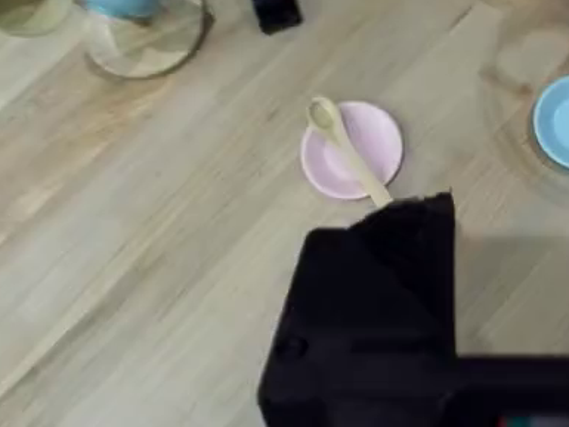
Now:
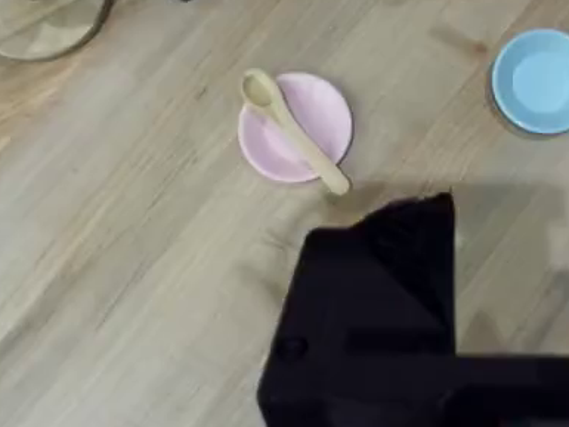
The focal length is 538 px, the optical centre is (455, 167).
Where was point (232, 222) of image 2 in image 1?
[288, 231]
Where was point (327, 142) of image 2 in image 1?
[378, 165]
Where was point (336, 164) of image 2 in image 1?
[384, 185]
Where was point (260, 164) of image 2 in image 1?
[318, 180]
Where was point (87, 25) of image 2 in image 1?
[184, 52]
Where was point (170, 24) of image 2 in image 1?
[253, 54]
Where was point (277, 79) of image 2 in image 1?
[339, 106]
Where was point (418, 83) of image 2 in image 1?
[466, 117]
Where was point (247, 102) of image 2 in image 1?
[311, 125]
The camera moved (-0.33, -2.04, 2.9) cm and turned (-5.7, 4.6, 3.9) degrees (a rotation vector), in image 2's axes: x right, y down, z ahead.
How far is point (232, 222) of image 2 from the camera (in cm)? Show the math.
In image 1: (288, 231)
Lens distortion: small
Without the rotation = (288, 231) rotated by (5.7, -4.6, -3.9) degrees = (244, 191)
Shift in y = 191 - 222 = -31 px
Pixels from centre = 191 - 167 = 24 px
Depth = (focal length * move down - pixels from centre * move ahead) / shift = (538 * (-2.04) - 24 * 2.9) / (-31) = (-1097.52 - 69.6) / (-31) = -1167.12 / (-31) = 37.6 cm
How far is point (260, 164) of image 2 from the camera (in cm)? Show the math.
In image 1: (318, 180)
Lens distortion: small
Without the rotation = (318, 180) rotated by (5.7, -4.6, -3.9) degrees = (270, 137)
Shift in y = 137 - 164 = -27 px
Pixels from centre = 137 - 167 = -30 px
Depth = (focal length * move down - pixels from centre * move ahead) / shift = (538 * (-2.04) - (-30) * 2.9) / (-27) = (-1097.52 - (-87)) / (-27) = -1010.52 / (-27) = 37.4 cm
